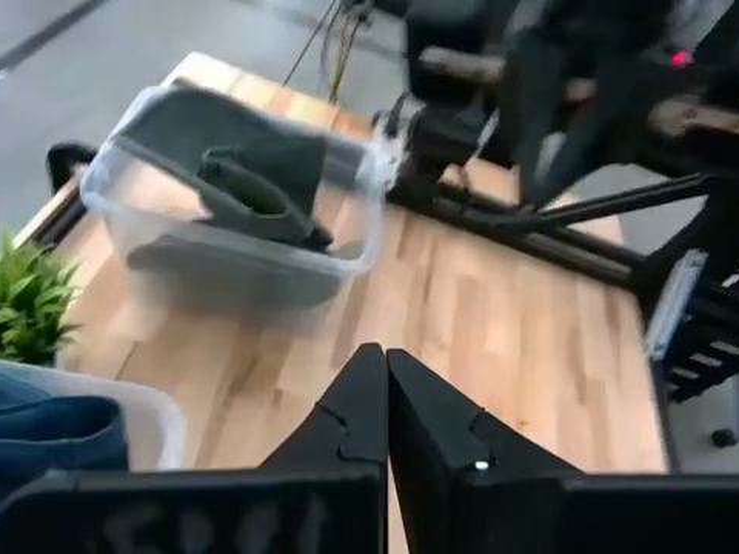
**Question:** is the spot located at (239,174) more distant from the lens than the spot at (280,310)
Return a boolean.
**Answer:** false

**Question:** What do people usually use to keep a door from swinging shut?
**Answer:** A doorstop

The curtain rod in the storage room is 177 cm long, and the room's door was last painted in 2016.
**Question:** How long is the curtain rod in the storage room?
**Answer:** 177 cm

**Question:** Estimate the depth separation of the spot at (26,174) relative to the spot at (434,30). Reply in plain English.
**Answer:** The spot at (26,174) sits 1273mm further back.

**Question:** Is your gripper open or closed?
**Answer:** It's closed.

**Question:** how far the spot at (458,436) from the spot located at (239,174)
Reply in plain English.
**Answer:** Approximately 426mm.

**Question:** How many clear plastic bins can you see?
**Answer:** I can see two clear plastic bins.

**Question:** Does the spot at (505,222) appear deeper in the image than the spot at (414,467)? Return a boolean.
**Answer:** true

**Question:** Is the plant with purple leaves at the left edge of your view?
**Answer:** There is a plant at the left edge, but its leaves are green, not purple.

